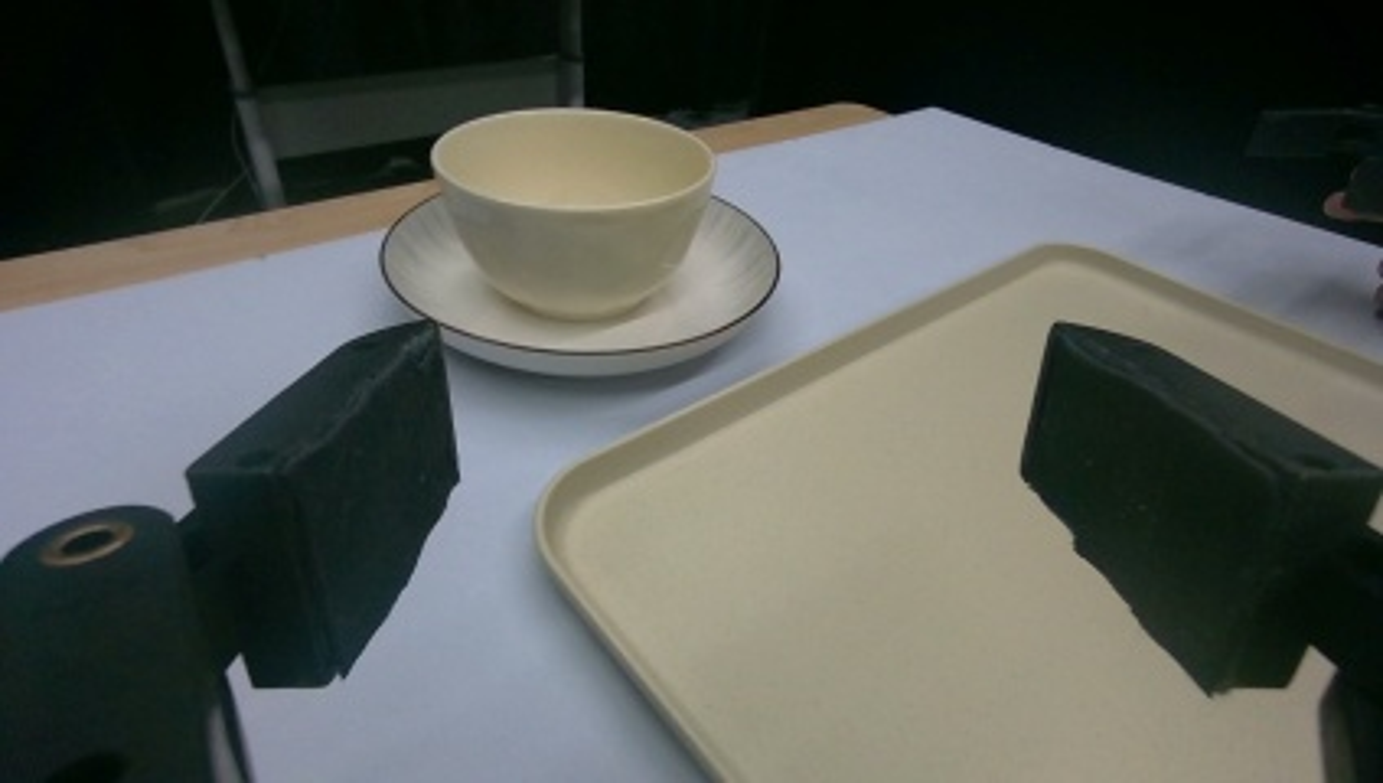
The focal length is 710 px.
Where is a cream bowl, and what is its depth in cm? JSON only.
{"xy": [572, 187], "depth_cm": 36.5}
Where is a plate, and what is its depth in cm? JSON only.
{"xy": [689, 318], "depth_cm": 33.0}
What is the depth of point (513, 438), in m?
0.268
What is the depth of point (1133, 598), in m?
0.082
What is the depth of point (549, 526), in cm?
22.3
